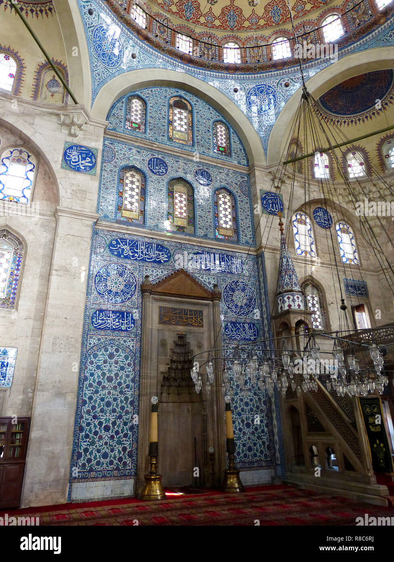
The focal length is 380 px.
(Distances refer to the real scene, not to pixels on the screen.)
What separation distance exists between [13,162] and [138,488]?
5.84 meters

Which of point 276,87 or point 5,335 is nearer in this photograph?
point 5,335

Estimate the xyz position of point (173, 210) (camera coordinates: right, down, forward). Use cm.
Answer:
(-49, -147, 783)

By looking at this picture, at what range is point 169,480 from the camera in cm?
634

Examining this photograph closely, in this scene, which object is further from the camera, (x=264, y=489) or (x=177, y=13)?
(x=177, y=13)

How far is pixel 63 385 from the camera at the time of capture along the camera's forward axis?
18.2ft

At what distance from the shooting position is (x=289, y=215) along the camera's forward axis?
349 inches

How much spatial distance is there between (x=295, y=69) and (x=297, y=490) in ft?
31.4

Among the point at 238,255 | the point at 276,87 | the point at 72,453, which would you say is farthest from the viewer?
the point at 276,87

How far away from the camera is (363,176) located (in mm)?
10312

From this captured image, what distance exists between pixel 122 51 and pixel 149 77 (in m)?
0.74

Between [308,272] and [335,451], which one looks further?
[308,272]

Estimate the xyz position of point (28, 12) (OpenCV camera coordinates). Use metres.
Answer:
(-3.34, -5.31, 7.49)

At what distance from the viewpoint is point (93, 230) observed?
6742mm

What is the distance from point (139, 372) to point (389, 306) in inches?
254

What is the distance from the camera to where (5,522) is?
13.9 feet

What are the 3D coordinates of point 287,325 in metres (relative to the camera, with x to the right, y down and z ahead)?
(1.71, 0.84, 7.16)

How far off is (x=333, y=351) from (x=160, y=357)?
328cm

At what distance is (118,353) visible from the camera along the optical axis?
6.18 meters

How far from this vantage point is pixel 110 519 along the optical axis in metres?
4.15

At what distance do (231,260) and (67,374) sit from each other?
393cm

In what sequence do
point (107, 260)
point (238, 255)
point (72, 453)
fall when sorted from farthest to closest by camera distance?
point (238, 255) → point (107, 260) → point (72, 453)

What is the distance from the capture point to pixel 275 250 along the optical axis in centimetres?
821
